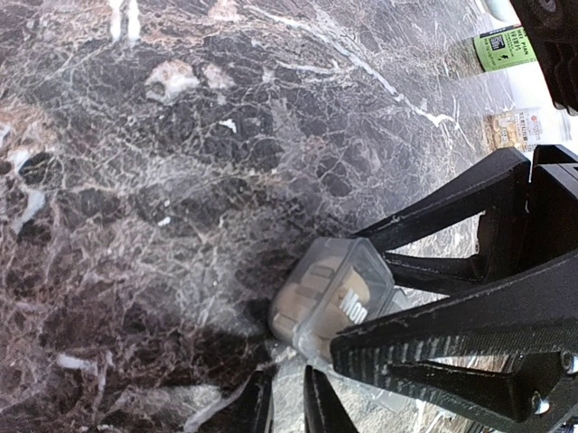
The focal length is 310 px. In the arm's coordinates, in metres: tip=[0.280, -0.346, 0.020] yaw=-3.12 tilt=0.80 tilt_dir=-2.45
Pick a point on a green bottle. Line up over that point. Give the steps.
Green bottle: at (502, 49)
Where the gripper would land: (273, 373)
Error right in the picture: about 0.299 m
Error up in the picture: about 0.253 m
Picture right, in the arm's axes = (cos(yaw), sin(yaw)) = (cos(-3.12), sin(-3.12)) = (-1.000, -0.022)
Picture up, in the arm's axes = (-sin(yaw), cos(yaw)) = (0.022, -1.000)
Move = error right * picture right + error up * picture up = 0.299 * (-1.000, -0.022) + 0.253 * (0.022, -1.000) = (-0.293, -0.260) m
Goal = tip + move = (0.280, -0.346) + (-0.293, -0.260) = (-0.013, -0.606) m
Length of the move = sqrt((-0.293)^2 + (-0.260)^2) = 0.392 m
Lined up to begin with (within 0.02 m)? 0.392 >= 0.02, so no
